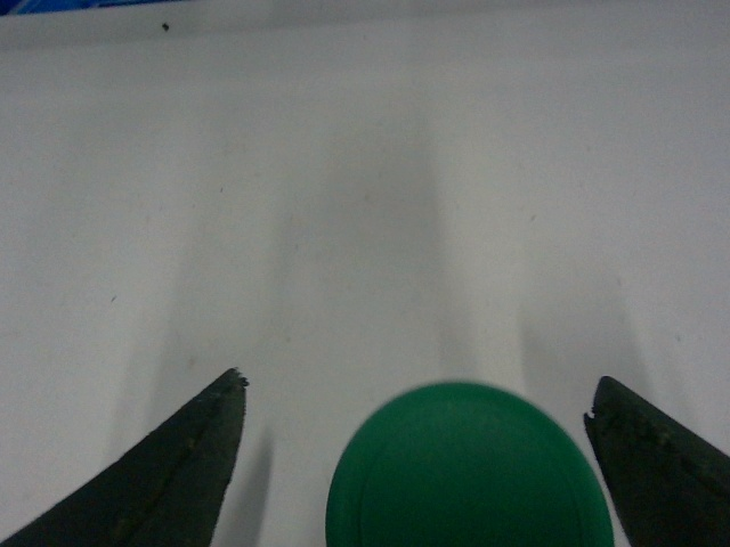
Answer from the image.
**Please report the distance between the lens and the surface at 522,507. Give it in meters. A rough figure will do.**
It's about 0.07 m away.

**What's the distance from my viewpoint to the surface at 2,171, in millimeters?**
211 mm, roughly.

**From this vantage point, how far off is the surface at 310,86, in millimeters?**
About 218 mm from the camera.

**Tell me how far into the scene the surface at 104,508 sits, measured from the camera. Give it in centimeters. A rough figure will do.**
6 cm from the camera.

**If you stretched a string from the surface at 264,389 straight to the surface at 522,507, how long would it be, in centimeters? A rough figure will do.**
That's roughly 10 cm.

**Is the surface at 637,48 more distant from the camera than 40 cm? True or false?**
False.

